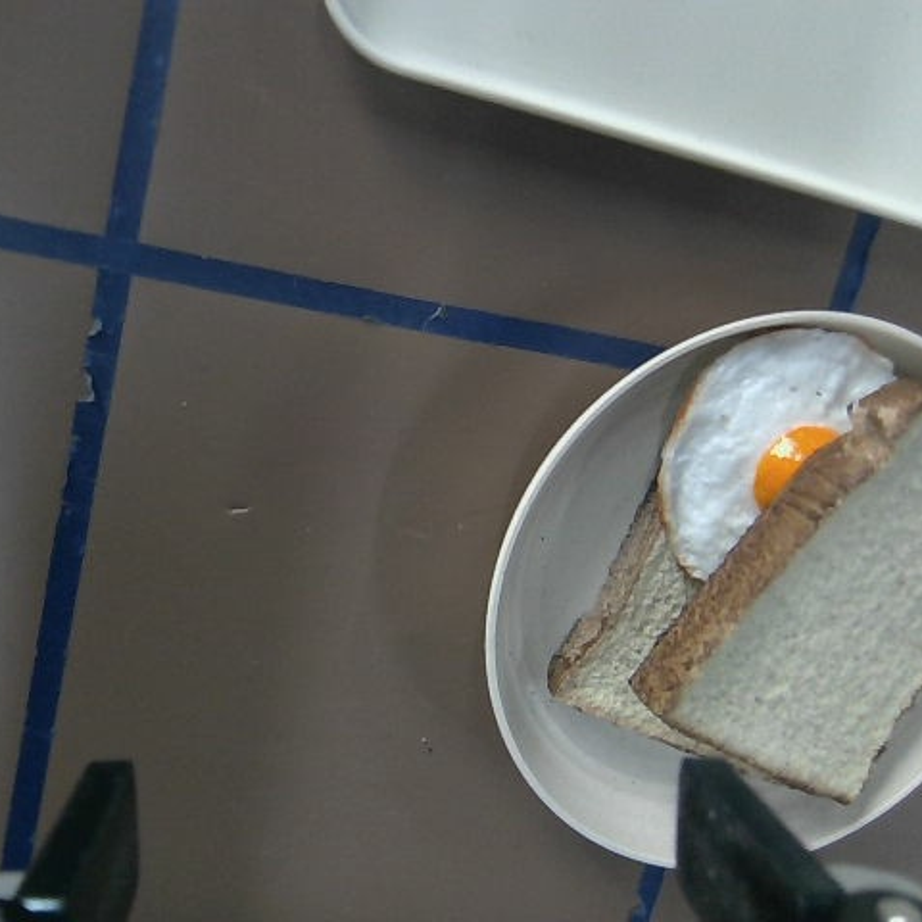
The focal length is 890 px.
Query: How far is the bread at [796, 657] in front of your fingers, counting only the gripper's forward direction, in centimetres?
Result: 11.7 centimetres
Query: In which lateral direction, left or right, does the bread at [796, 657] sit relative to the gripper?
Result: Right
